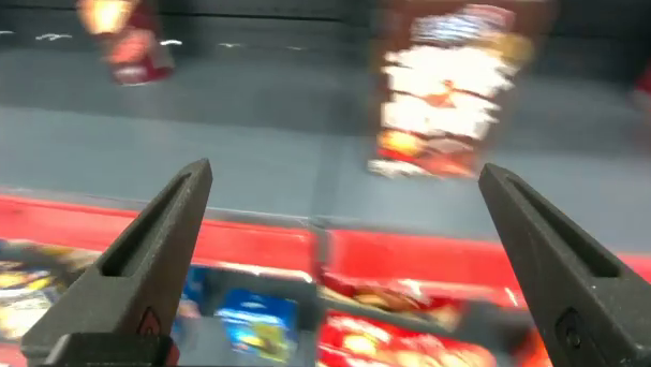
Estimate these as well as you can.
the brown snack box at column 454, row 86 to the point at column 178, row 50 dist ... 15.2in
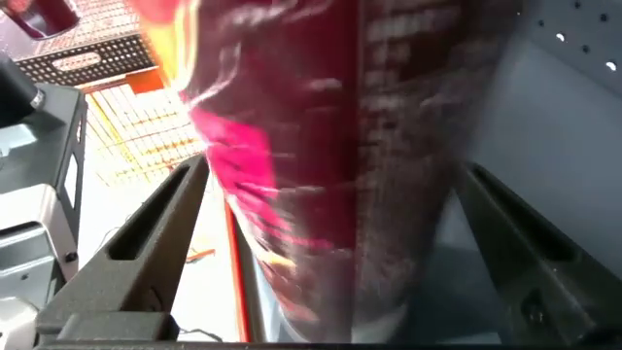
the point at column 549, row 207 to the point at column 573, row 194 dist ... 0.7in
